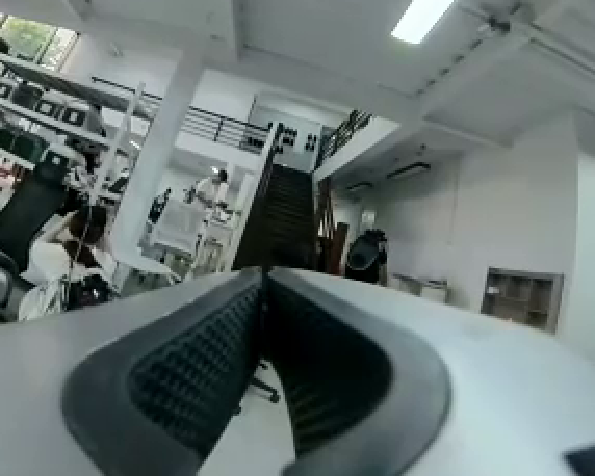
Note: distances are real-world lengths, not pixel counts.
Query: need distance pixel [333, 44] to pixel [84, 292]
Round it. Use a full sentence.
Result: As the crow flies, pixel [333, 44] to pixel [84, 292] is 2.7m.
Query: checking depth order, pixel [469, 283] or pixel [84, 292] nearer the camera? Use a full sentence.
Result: In this photo, of pixel [469, 283] and pixel [84, 292], the one closer to the camera is pixel [84, 292].
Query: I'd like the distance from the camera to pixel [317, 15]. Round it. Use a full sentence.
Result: Pixel [317, 15] sits 2.1m from the camera.
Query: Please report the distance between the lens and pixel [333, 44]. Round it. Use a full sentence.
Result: Judging by eye, pixel [333, 44] is 2.4m from the camera.
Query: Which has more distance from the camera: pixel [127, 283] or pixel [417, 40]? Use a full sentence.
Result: Comparing pixel [127, 283] and pixel [417, 40], the more distant object is pixel [127, 283].
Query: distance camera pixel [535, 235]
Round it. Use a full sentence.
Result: Seen from the camera, pixel [535, 235] lies at a depth of 2.8m.
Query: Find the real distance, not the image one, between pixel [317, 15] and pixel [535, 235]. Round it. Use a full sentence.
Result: The Euclidean distance from pixel [317, 15] to pixel [535, 235] measures 2.9m.
